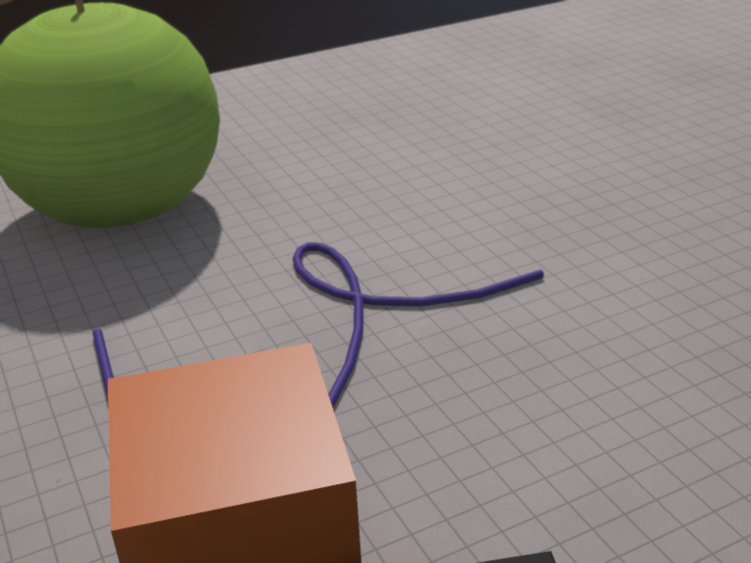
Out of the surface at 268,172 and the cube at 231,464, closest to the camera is the cube at 231,464.
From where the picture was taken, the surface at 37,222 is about 362 millimeters away.
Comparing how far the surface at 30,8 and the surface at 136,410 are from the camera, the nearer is the surface at 136,410.
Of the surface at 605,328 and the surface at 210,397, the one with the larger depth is the surface at 605,328.
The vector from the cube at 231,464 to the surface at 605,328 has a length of 147 millimeters.
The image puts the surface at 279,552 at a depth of 184 millimeters.
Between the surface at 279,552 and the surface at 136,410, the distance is 42 millimeters.
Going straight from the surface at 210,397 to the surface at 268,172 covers 202 millimeters.
